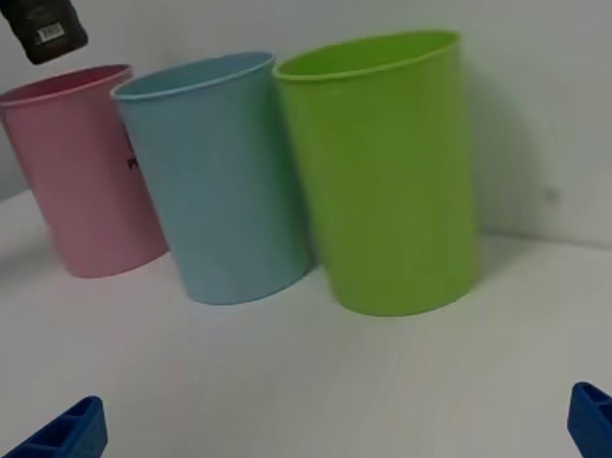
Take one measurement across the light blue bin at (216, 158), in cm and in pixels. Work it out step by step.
Physical span ≈ 26.7 cm
Opposite edges: (190, 63), (245, 301)
Span in the image = √((245 - 190)² + (301 - 63)²) = 244 px
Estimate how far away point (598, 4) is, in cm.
48.1
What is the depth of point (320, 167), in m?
0.512
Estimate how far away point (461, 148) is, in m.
0.507
